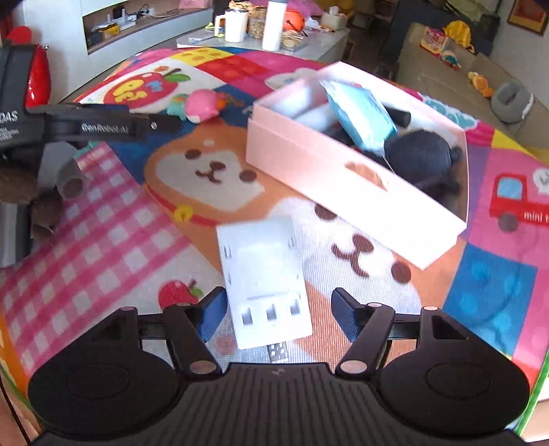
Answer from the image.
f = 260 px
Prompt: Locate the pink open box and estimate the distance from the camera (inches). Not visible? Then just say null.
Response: column 343, row 178, 8 inches

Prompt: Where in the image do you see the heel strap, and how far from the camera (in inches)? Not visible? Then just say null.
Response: null

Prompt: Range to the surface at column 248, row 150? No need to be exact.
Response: 9 inches.

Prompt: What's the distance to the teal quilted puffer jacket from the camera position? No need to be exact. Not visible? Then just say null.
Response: null

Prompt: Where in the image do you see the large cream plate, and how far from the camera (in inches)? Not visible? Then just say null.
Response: null

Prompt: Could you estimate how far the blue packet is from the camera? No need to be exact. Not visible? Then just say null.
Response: 8 inches.

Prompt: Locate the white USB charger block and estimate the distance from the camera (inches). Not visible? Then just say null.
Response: column 266, row 286, 5 inches

